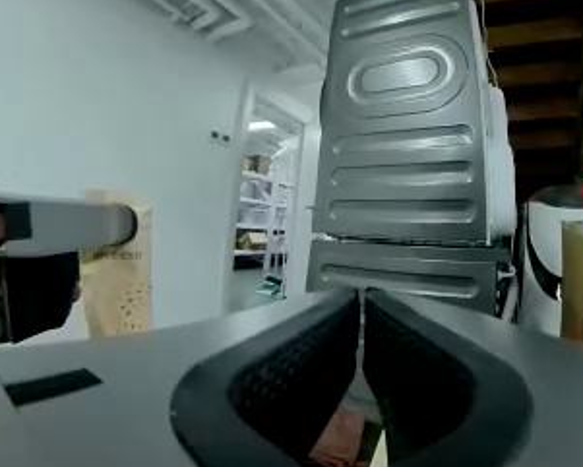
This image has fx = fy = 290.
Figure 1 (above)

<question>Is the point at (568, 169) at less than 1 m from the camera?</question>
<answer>no</answer>
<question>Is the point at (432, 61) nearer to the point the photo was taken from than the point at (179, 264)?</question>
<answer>yes</answer>
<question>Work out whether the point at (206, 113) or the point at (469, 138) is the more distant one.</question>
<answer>the point at (206, 113)</answer>
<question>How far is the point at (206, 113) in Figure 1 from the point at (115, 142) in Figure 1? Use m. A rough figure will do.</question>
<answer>0.7 m</answer>
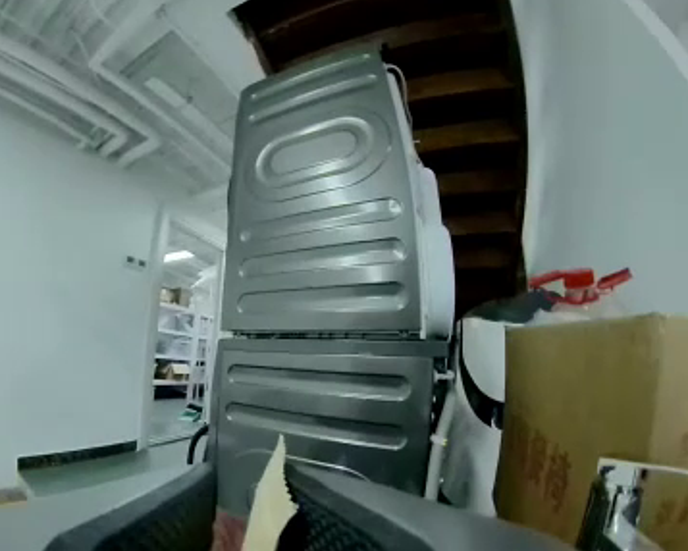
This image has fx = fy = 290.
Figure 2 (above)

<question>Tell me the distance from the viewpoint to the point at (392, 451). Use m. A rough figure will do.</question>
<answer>0.5 m</answer>
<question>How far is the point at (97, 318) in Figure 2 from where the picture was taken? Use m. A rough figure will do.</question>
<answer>1.4 m</answer>
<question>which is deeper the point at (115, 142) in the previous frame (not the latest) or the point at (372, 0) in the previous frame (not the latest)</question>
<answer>the point at (115, 142) in the previous frame (not the latest)</answer>
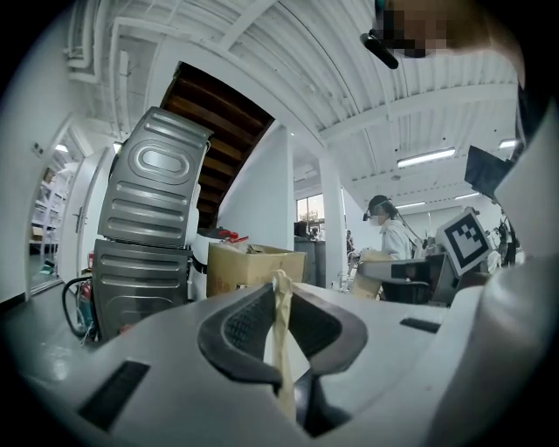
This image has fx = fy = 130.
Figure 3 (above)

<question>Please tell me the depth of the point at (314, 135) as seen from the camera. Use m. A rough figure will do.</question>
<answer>1.6 m</answer>
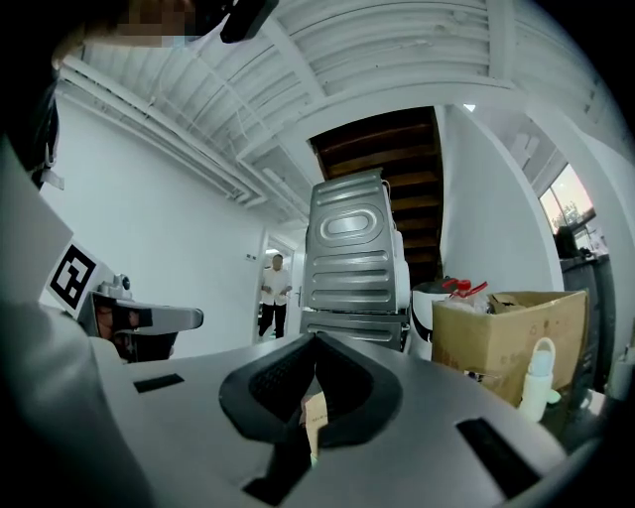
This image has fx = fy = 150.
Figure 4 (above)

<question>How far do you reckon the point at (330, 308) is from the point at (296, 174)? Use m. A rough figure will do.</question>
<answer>1.8 m</answer>
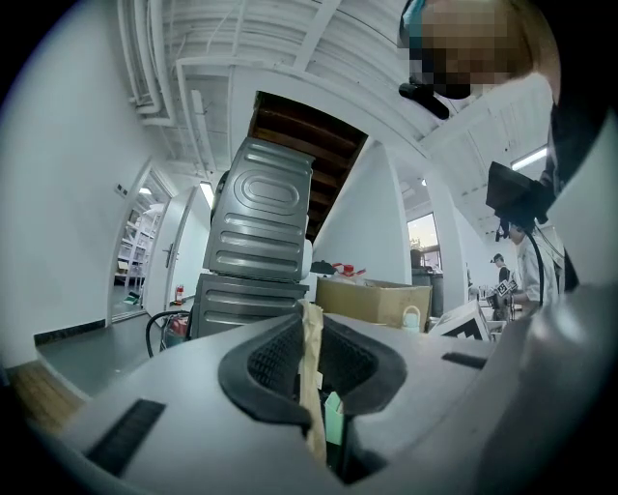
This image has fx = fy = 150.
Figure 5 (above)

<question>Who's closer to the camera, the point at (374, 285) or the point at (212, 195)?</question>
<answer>the point at (374, 285)</answer>
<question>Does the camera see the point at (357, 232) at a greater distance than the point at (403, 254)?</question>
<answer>yes</answer>
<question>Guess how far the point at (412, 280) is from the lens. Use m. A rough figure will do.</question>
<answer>1.2 m</answer>
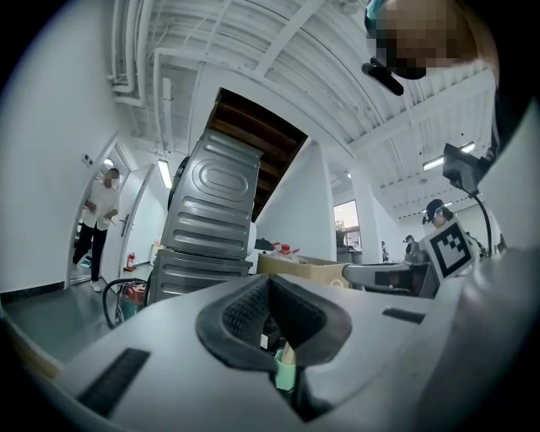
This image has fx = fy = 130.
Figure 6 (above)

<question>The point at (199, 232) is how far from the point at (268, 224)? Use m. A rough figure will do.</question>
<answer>1.7 m</answer>
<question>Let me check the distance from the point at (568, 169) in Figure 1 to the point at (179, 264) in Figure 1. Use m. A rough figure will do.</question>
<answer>3.0 m</answer>
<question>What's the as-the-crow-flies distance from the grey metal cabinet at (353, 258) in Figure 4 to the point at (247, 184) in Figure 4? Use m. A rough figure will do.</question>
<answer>1.6 m</answer>
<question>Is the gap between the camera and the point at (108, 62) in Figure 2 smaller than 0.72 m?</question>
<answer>no</answer>
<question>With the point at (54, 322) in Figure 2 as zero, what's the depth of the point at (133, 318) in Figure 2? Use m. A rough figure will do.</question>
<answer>0.6 m</answer>
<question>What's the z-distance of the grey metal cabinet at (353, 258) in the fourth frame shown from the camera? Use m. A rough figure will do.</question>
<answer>0.7 m</answer>
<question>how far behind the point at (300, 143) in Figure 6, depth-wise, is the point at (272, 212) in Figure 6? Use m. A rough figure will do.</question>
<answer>0.6 m</answer>
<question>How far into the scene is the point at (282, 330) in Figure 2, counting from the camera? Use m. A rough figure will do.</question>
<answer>0.6 m</answer>
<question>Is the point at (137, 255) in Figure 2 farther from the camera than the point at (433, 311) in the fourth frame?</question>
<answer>yes</answer>
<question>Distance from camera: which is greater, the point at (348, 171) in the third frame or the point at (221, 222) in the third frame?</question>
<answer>the point at (348, 171) in the third frame</answer>
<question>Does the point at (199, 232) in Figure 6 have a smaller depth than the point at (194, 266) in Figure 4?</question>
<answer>yes</answer>
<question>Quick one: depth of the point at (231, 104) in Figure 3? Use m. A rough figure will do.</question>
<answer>1.1 m</answer>
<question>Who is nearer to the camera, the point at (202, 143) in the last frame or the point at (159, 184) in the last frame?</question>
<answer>the point at (202, 143) in the last frame</answer>
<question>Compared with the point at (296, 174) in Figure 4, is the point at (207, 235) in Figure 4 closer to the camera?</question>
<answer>yes</answer>
